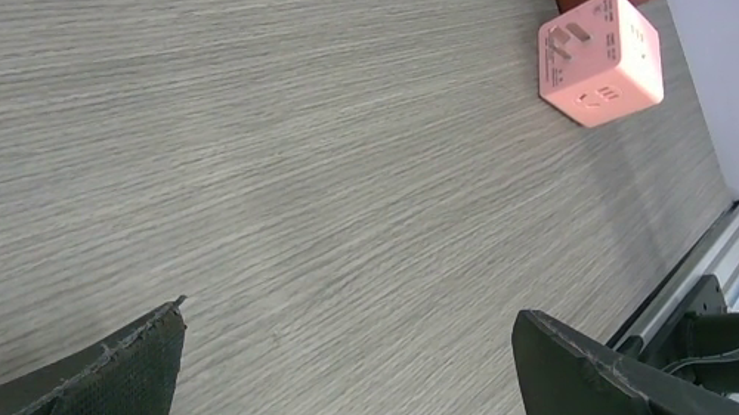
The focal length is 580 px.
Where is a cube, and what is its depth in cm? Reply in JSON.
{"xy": [599, 50], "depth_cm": 36.7}
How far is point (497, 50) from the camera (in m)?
0.374
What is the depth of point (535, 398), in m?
0.131
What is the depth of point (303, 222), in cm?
25.0
